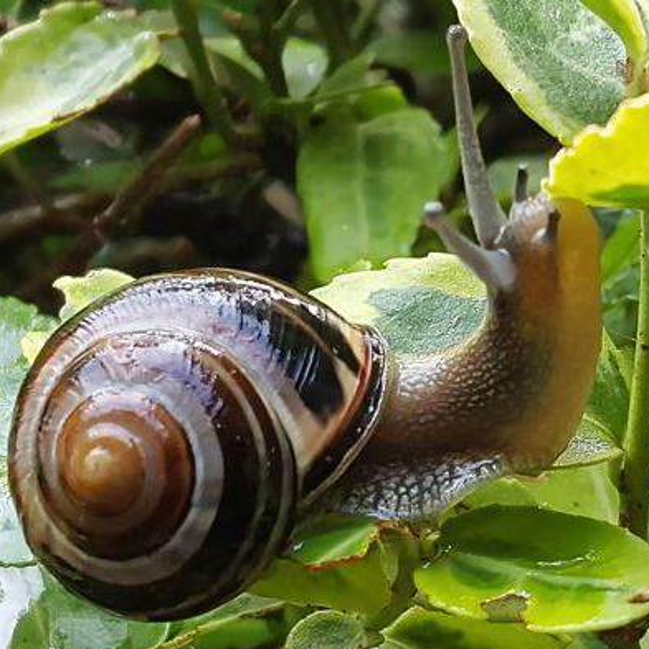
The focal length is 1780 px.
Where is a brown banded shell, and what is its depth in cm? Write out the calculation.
Pixel: (185, 435)
Edges: (33, 550), (341, 319)
Size in the image = √((341 - 33)² + (550 - 319)²) = 385 px
Real size ≈ 2.2 cm
Depth = focal length · real size / size in the image = 1780 · 2.2 / 385 = 10.2 cm
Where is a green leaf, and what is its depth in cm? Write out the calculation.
Pixel: (451, 317)
Edges: (342, 274), (623, 423)
Size in the image = √((623 - 342)² + (423 - 274)²) = 318 px
Real size ≈ 1.8 cm
Depth = focal length · real size / size in the image = 1780 · 1.8 / 318 = 10.1 cm
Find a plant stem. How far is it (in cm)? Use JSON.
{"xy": [644, 365], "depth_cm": 9.0}
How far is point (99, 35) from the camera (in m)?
0.129
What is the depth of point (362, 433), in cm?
10.6
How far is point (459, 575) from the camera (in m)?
0.089
